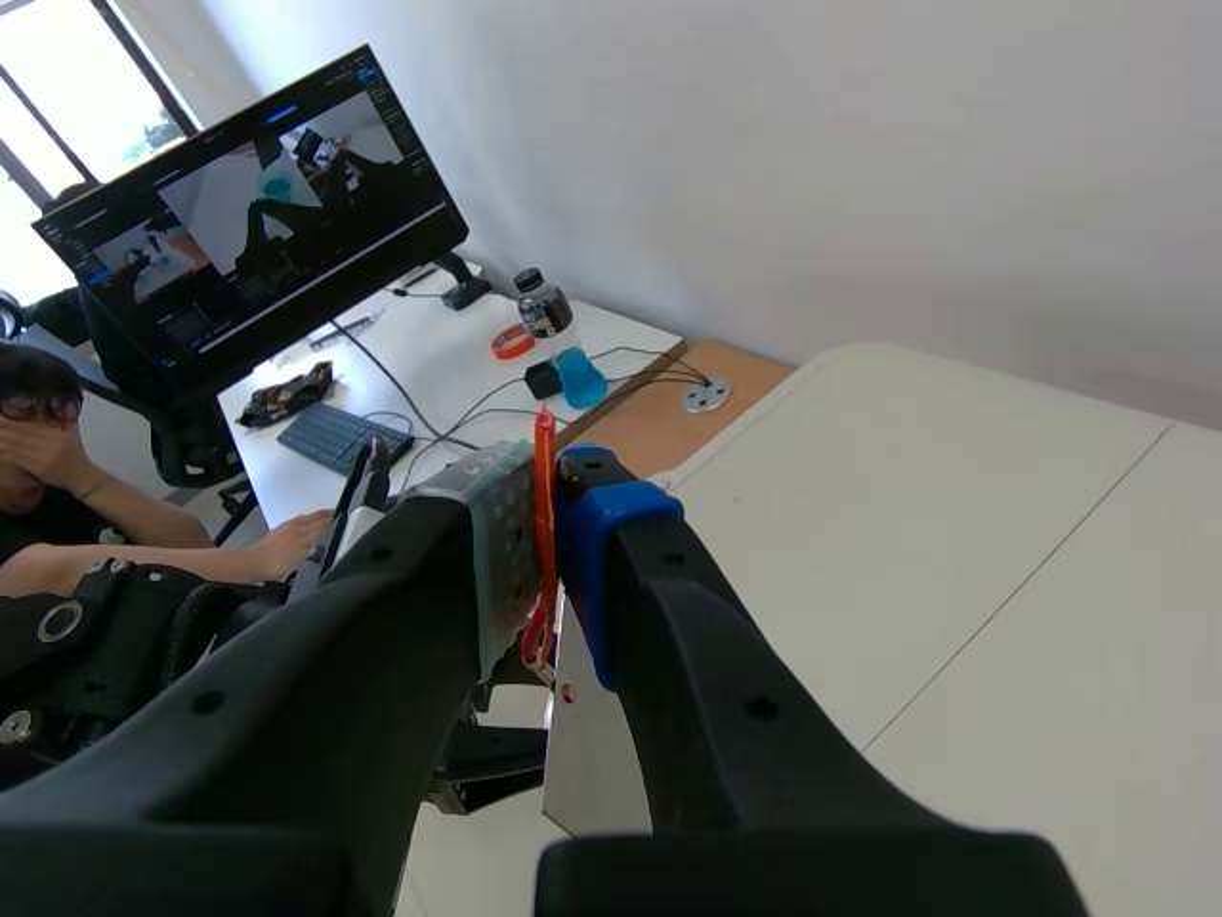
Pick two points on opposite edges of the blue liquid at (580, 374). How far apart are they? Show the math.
Actual span ~ 9.4 cm
Opposite edges: (571, 348), (591, 406)
Span in pixels = sqrt((591 - 571)**2 + (406 - 348)**2) = 61 px
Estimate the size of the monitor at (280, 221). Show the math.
Actual span ~ 60.5 cm
Opposite edges: (111, 314), (422, 145)
Span in pixels = sqrt((422 - 111)**2 + (314 - 145)**2) = 354 px
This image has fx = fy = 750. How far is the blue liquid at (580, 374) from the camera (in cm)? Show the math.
Depth = focal length * actual span / span in pixels = 750 * 9.4 / 61 = 115.6 cm
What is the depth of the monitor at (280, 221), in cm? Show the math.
Depth = focal length * actual span / span in pixels = 750 * 60.5 / 354 = 128.2 cm
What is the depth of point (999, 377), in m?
0.56
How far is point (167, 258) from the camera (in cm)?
124.7
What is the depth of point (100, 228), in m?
1.19
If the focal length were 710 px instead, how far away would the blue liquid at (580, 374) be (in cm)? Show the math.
Depth = focal length * actual span / span in pixels = 710 * 9.4 / 61 = 109.4 cm
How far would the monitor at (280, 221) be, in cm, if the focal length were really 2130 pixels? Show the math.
Depth = focal length * actual span / span in pixels = 2130 * 60.5 / 354 = 364.0 cm
